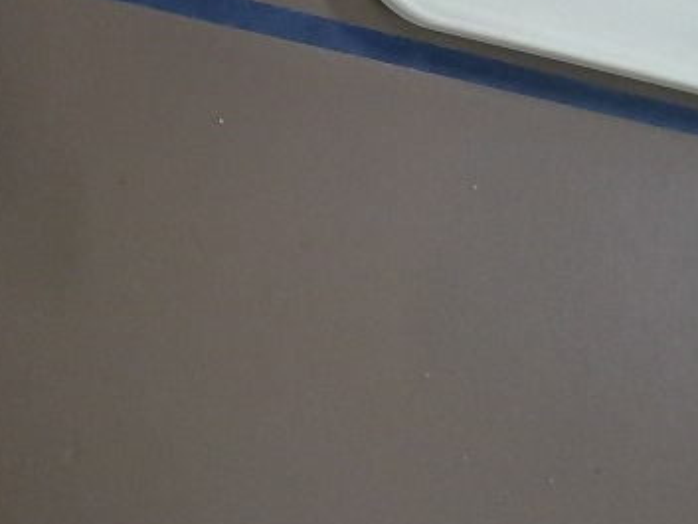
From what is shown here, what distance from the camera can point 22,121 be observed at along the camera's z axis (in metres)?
0.251

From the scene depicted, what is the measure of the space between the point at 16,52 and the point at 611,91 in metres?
0.202

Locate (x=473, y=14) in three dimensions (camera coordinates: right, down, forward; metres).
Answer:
(0.041, -0.082, 0.303)

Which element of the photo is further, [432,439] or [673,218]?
[673,218]

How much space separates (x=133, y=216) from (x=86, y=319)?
0.032m

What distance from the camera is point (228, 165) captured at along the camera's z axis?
27.5 centimetres

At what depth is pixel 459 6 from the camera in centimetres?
30.1

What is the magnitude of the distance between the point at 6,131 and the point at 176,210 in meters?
0.053

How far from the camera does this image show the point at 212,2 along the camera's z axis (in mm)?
272

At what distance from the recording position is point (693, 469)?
0.344 m

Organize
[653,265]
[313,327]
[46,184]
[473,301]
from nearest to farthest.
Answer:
[46,184], [313,327], [473,301], [653,265]

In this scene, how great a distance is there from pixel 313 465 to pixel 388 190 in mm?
89

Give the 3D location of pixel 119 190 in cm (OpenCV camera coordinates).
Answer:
(-6.6, -2.1, 26.2)

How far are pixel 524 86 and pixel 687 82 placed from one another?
0.199 ft

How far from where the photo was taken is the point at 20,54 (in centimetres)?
25.1

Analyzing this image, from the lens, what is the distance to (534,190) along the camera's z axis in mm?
317

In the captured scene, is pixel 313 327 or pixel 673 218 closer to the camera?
pixel 313 327

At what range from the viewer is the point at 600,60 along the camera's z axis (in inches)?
12.32

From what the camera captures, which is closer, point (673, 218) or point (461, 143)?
point (461, 143)

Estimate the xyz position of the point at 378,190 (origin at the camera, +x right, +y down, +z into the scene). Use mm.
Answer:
(9, -23, 294)

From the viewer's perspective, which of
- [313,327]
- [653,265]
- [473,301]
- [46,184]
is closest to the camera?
[46,184]

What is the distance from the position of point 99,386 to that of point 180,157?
0.070 m

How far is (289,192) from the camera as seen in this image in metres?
0.282
